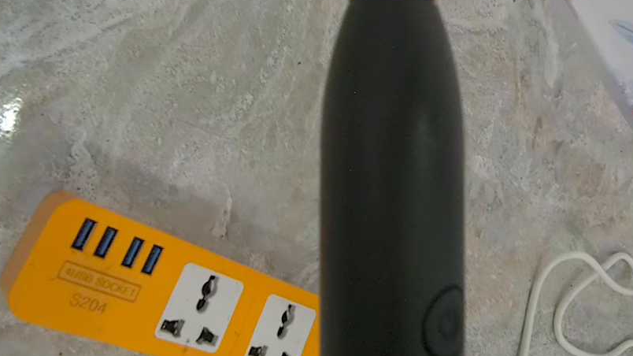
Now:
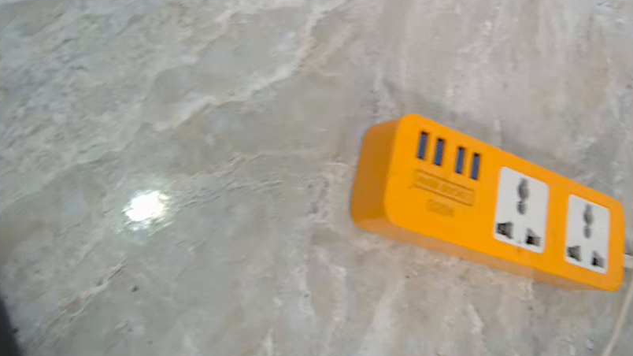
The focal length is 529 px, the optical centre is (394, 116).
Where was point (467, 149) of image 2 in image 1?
[146, 241]
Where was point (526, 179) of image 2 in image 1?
[216, 277]
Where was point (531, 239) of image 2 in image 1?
[204, 337]
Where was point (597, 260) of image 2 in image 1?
out of view
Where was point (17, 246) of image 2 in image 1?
out of view
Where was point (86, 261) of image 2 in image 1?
out of view
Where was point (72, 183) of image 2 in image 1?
out of view
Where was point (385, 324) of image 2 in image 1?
out of view
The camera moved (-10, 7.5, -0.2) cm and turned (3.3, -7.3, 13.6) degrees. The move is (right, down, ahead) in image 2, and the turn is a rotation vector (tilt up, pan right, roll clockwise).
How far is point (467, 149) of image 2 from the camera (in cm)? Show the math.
In image 1: (146, 241)
Lens distortion: small, but non-square pixels can throw off triangulation
Estimated depth ~ 25.2 cm
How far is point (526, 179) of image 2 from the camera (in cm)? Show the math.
In image 1: (216, 277)
Lens distortion: small, but non-square pixels can throw off triangulation
Estimated depth ~ 26.8 cm
